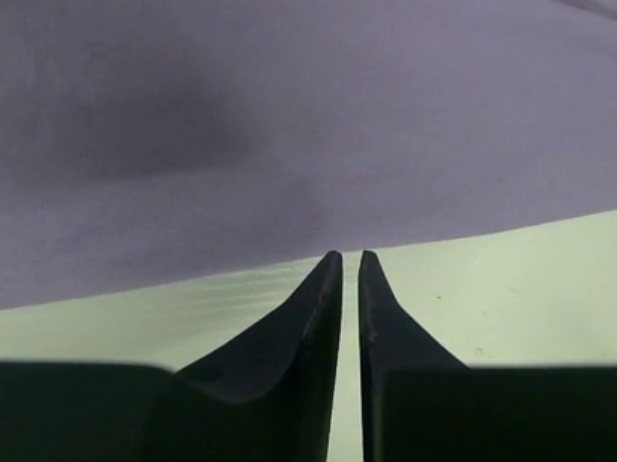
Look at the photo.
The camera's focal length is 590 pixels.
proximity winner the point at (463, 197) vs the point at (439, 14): the point at (439, 14)
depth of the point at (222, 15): 145 mm
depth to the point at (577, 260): 283 mm
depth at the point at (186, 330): 192 mm
